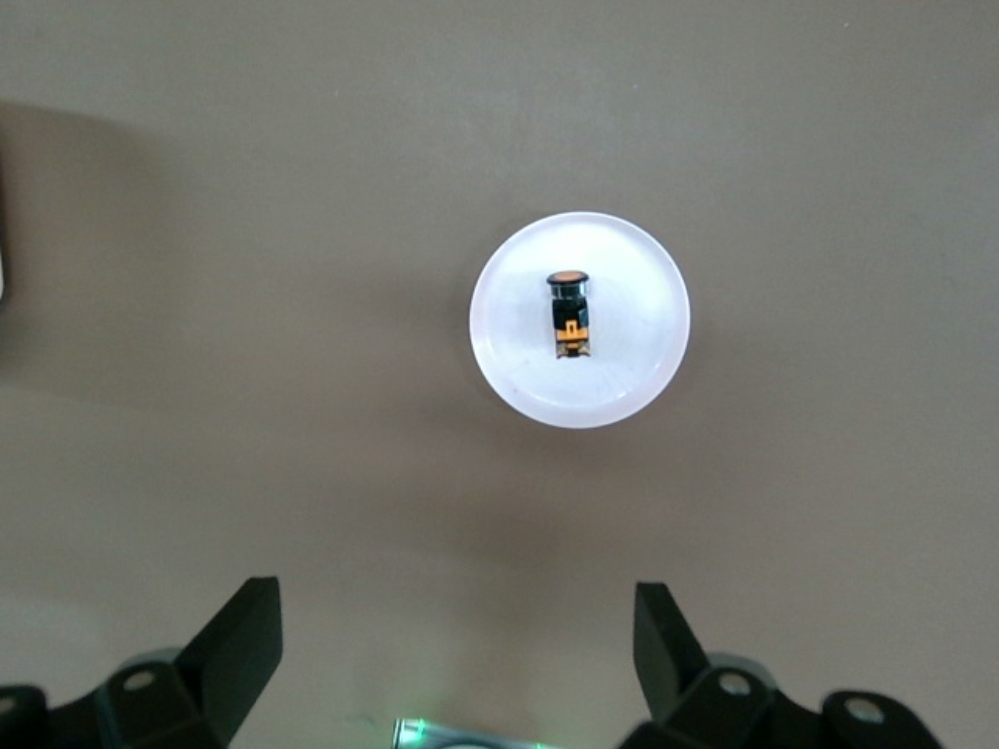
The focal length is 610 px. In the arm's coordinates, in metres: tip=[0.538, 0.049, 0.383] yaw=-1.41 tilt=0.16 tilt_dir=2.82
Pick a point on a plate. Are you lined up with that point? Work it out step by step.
Plate: pixel (637, 336)
Going straight down, the gripper lands at: (518, 336)
Gap right in the image: about 0.101 m
Gap up in the image: about 0.000 m
Image right, in the arm's axes = (cos(yaw), sin(yaw)) = (cos(-1.41), sin(-1.41)) = (0.160, -0.987)
Image up, in the arm's axes = (-sin(yaw), cos(yaw)) = (0.987, 0.160)
Move = gap right * image right + gap up * image up = 0.101 * (0.160, -0.987) + 0.000 * (0.987, 0.160) = (0.016, -0.100) m
Target = tip + move = (0.538, 0.049) + (0.016, -0.100) = (0.554, -0.051) m
Length of the move = sqrt(0.016^2 + (-0.100)^2) = 0.101 m
Lined up (within 0.02 m)? 0.101 >= 0.02, so no
